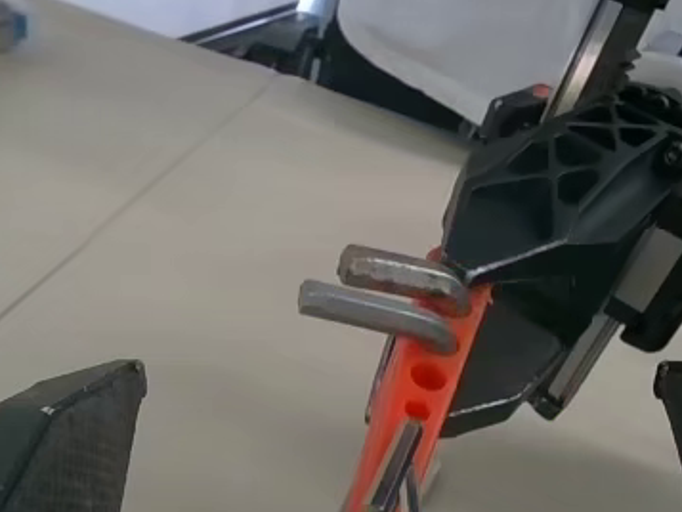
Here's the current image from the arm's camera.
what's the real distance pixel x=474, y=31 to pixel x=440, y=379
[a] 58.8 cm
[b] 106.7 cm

a

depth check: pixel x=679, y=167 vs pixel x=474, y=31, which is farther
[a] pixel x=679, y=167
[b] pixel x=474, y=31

b

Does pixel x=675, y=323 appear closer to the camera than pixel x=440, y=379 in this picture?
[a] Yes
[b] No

b

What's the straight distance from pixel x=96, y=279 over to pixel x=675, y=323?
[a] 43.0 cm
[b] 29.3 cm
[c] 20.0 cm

b

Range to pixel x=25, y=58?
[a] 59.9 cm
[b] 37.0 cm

a

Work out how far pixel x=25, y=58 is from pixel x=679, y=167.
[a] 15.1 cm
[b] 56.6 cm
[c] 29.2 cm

b

